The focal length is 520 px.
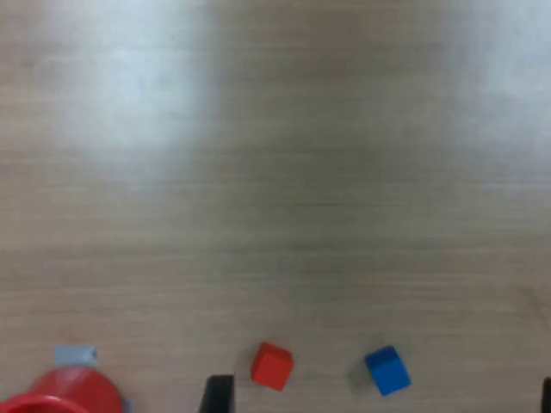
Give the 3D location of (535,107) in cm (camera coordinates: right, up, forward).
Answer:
(21.3, 8.3, 43.4)

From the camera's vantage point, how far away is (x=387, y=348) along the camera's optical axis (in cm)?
44.0

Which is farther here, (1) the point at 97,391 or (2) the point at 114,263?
(2) the point at 114,263

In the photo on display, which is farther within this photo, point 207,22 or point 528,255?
point 528,255

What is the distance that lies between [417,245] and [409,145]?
0.083m

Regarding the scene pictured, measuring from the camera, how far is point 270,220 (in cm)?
42.7

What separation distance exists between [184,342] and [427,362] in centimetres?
20.4

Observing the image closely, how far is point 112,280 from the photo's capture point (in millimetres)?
423

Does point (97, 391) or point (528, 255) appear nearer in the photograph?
point (97, 391)

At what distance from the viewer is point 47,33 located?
1.327 feet

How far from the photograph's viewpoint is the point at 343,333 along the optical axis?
1.442 ft

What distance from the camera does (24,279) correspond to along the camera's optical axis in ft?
1.373

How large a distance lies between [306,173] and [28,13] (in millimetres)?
244

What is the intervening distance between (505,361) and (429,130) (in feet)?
0.680

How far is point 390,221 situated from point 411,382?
5.44 inches

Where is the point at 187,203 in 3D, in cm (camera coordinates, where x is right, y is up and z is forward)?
(-7.0, 0.4, 42.2)

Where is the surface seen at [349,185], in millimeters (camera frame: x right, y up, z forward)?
(61, 19, 429)

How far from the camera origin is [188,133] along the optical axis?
41.7 cm

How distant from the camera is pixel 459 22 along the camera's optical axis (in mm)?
424

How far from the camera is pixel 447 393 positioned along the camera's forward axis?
450 millimetres

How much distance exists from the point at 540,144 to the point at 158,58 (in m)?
0.316
